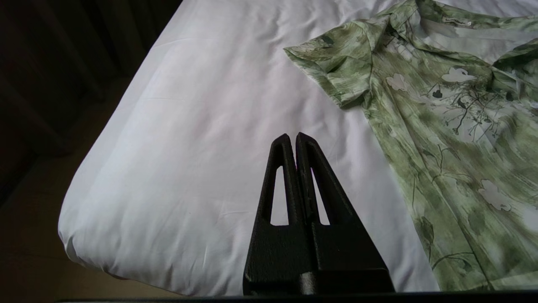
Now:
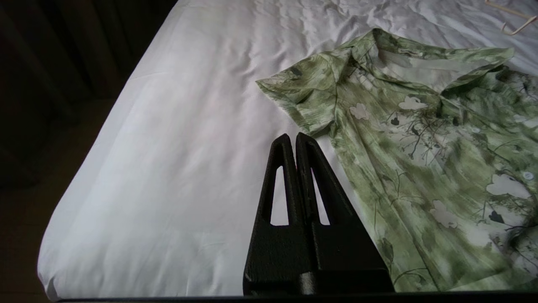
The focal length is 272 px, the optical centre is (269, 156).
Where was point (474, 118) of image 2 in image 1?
[533, 92]
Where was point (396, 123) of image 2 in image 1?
[439, 95]
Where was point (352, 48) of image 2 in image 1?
[390, 15]
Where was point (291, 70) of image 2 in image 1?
[322, 38]
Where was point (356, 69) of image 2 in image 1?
[394, 38]
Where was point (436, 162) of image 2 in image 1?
[486, 138]
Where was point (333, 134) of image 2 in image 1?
[367, 105]
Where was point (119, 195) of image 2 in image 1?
[139, 158]
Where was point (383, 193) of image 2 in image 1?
[423, 169]
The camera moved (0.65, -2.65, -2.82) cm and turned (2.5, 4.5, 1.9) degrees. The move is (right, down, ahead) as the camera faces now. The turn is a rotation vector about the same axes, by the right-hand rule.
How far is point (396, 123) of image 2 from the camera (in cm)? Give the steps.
In image 1: (439, 95)
Lens distortion: small
With the camera's turn undone = (439, 95) rotated by (-2.5, -4.5, -1.9) degrees = (408, 105)
Disparity in y = 105 - 123 = -18 px
Pixels from centre = 105 - 156 = -51 px
Depth = (focal length · move down - pixels from centre · move ahead) / disparity = (272 · (-2.65) - (-51) · (-2.82)) / (-18) = (-720.8 - 143.82) / (-18) = -864.62 / (-18) = 48.0 cm
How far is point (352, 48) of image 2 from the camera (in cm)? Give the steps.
In image 1: (390, 15)
Lens distortion: small
With the camera's turn undone = (390, 15) rotated by (-2.5, -4.5, -1.9) degrees = (359, 30)
Disparity in y = 30 - 48 = -18 px
Pixels from centre = 30 - 156 = -126 px
Depth = (focal length · move down - pixels from centre · move ahead) / disparity = (272 · (-2.65) - (-126) · (-2.82)) / (-18) = (-720.8 - 355.32) / (-18) = -1076.12 / (-18) = 59.8 cm
